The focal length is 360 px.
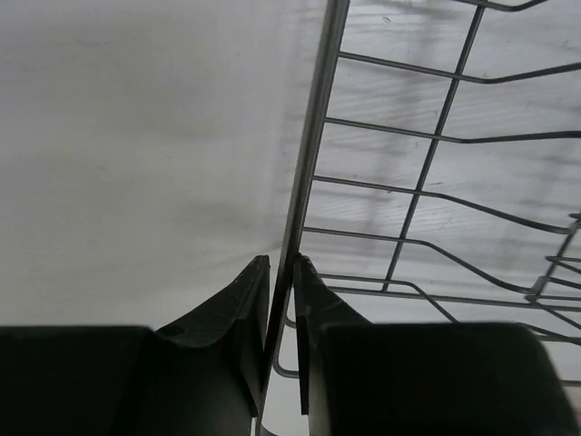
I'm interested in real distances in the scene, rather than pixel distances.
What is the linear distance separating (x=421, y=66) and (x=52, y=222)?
227 mm

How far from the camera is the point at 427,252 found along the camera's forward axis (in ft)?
0.809

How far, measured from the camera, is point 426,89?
195 millimetres

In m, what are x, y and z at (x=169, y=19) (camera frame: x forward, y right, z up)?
(0.167, -0.059, 0.097)

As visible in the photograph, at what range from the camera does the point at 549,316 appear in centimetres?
29.0

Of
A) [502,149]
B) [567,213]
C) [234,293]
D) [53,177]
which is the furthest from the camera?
[567,213]

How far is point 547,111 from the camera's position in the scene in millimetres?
207

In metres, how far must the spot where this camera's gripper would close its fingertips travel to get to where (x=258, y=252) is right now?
0.085

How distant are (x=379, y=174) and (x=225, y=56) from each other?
10.9cm

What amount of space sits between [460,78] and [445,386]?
205 mm

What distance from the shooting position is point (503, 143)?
0.214 metres

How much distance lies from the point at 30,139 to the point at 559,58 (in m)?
0.289

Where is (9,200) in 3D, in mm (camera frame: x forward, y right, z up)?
(199, -161, 13)

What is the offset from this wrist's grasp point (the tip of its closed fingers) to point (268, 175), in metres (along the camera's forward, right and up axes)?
(0.059, -0.009, 0.044)

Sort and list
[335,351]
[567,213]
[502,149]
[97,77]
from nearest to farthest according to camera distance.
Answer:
1. [335,351]
2. [97,77]
3. [502,149]
4. [567,213]

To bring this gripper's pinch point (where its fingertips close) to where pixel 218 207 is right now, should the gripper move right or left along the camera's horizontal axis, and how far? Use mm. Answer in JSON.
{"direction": "left", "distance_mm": 39}

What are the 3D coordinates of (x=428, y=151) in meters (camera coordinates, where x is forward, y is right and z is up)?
(0.211, 0.081, 0.043)

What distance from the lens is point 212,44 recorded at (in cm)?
17.4

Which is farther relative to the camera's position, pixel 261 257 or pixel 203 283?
pixel 203 283

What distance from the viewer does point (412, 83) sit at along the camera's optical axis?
0.631 feet

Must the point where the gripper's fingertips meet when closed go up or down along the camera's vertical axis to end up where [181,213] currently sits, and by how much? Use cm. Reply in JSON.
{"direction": "up", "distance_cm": 2.2}

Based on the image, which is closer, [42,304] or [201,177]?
[201,177]

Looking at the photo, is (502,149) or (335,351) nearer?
(335,351)

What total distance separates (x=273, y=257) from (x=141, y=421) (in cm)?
19.8

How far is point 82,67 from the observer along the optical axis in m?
0.172

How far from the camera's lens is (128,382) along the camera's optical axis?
0.113ft

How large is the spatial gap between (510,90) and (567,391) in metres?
0.291
